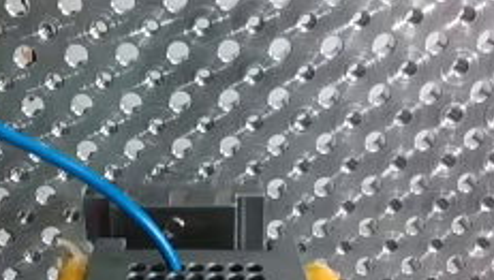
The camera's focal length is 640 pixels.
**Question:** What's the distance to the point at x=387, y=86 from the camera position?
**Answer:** 26.6 centimeters

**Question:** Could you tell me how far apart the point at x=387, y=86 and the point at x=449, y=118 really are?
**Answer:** 3.1 centimeters

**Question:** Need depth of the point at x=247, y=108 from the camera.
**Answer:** 26.4 centimeters

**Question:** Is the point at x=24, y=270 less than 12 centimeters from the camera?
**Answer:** No

